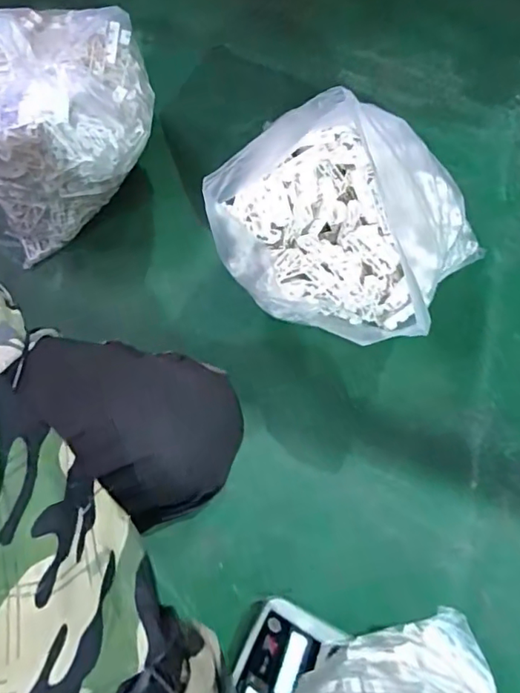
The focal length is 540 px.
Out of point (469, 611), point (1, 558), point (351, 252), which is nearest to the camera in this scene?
point (1, 558)

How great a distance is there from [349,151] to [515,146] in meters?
0.528

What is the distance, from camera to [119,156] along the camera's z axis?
76.9 cm

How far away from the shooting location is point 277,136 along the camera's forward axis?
62.3cm

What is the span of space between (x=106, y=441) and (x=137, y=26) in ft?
3.328

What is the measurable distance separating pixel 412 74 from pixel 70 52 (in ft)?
2.362

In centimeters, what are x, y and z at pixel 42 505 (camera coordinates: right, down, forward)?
(-10.4, 7.0, 27.2)

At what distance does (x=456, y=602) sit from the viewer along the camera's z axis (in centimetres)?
85.0

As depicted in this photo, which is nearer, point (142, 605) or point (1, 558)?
point (1, 558)

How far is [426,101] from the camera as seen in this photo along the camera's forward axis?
106.0cm

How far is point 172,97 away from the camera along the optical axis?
1.004 metres

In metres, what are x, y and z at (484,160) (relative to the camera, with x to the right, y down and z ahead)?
(0.442, -0.377, 1.053)

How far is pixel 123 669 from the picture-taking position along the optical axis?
0.303 m

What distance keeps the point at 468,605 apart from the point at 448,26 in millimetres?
1079

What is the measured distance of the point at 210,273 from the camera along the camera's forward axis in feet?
3.033

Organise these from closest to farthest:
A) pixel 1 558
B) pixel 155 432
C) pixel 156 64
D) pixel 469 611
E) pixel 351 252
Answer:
1. pixel 1 558
2. pixel 155 432
3. pixel 351 252
4. pixel 469 611
5. pixel 156 64

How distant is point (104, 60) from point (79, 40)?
0.153ft

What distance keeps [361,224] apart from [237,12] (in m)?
0.688

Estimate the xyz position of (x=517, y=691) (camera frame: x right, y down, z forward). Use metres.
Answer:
(0.305, 0.394, 0.813)

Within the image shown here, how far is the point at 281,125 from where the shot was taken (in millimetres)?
606

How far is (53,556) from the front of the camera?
0.275 meters

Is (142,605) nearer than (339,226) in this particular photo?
Yes
